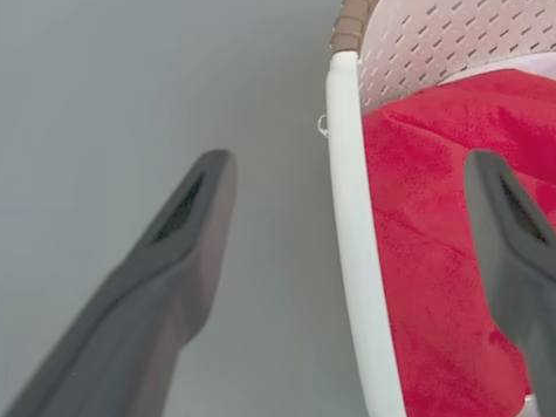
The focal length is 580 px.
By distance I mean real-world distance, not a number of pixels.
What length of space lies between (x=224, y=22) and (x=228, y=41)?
11 mm

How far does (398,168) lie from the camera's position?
0.739 feet

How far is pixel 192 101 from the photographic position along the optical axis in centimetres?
31.1

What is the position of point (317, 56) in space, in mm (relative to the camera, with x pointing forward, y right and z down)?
(314, 23, -86)

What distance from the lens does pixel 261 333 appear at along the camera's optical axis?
299 millimetres

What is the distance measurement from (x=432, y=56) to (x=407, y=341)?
0.398 ft

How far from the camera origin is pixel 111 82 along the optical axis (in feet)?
1.019

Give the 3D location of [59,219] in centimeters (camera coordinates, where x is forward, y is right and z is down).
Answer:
(30.4, -11.1, 0.5)

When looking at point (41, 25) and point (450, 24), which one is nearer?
point (450, 24)

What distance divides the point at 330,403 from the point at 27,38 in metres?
0.247

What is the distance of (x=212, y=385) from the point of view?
297mm

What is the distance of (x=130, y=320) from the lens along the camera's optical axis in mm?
77

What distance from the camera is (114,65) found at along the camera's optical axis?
1.020 feet

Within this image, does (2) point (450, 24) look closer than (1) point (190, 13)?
Yes

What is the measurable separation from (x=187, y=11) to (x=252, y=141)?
83 millimetres

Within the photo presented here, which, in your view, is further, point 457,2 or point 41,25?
point 41,25

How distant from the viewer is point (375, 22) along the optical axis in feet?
0.621

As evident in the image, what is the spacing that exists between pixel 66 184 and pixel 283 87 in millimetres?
125

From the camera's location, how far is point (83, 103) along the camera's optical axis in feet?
1.013

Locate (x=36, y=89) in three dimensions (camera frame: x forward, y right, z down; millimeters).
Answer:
(308, -127, -63)
